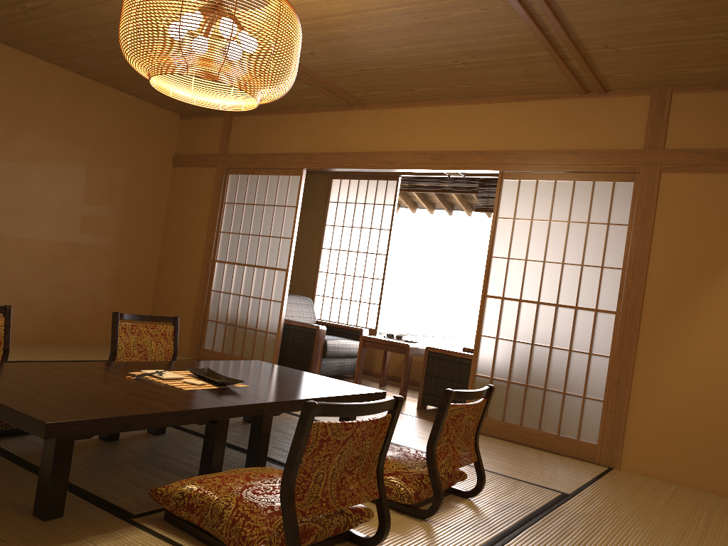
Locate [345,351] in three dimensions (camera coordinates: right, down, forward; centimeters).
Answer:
(-19, 65, 625)

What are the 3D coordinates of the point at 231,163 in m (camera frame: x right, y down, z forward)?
(-1.32, -1.22, 6.26)

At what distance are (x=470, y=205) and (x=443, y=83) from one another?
153 inches

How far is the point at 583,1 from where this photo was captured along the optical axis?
3.18 metres

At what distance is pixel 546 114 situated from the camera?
14.9ft

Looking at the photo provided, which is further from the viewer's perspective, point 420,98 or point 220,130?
point 220,130

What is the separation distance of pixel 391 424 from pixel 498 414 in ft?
16.4

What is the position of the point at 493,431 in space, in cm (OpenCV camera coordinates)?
(94, 106, 455)

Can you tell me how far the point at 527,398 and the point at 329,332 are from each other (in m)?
2.31

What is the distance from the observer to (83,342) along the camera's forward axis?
6114 mm

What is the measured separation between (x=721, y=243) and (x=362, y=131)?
114 inches

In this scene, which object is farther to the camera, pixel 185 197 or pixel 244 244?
pixel 244 244

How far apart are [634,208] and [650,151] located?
382mm

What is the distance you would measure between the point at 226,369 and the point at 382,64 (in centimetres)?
240

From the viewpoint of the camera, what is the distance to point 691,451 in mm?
3845

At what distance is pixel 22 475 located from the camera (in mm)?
2432

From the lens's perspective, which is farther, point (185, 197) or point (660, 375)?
point (185, 197)

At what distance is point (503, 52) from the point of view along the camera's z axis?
3.93m

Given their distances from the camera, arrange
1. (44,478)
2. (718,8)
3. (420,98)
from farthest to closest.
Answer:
(420,98)
(718,8)
(44,478)

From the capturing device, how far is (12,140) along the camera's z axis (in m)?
5.36

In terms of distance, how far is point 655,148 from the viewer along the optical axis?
410cm

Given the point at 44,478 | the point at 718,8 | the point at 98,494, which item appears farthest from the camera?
the point at 718,8

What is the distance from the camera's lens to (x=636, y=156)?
416cm
